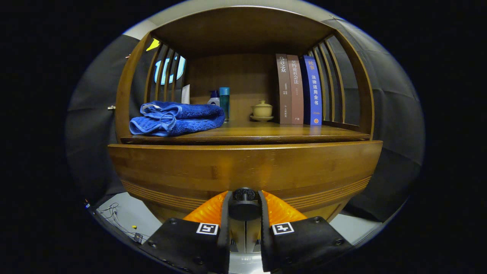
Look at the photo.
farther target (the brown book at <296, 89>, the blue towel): the brown book
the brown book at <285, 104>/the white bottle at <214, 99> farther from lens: the white bottle
